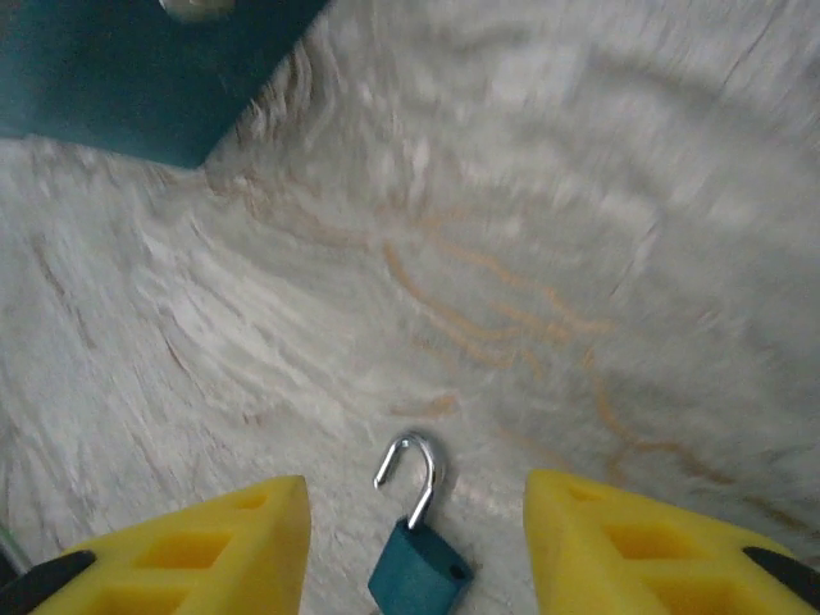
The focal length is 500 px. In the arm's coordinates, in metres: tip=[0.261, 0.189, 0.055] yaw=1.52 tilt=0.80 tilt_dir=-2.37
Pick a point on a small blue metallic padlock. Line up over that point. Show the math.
Small blue metallic padlock: pixel (419, 577)
Where the gripper would land: (515, 455)
Gap right in the picture ~ -0.025 m
Gap up in the picture ~ -0.034 m
Picture right, in the arm's axes = (cos(yaw), sin(yaw)) = (cos(1.52), sin(1.52)) = (0.051, 0.999)
Picture up, in the arm's axes = (-sin(yaw), cos(yaw)) = (-0.999, 0.051)
Move = gap right * picture right + gap up * picture up = -0.025 * (0.051, 0.999) + (-0.034) * (-0.999, 0.051) = (0.033, -0.027) m
Target = tip + move = (0.261, 0.189) + (0.033, -0.027) = (0.294, 0.162) m
Length of the move = sqrt(0.033**2 + (-0.027)**2) = 0.043 m
Lined up before moving (within 0.02 m)? 0.043 >= 0.02, so no
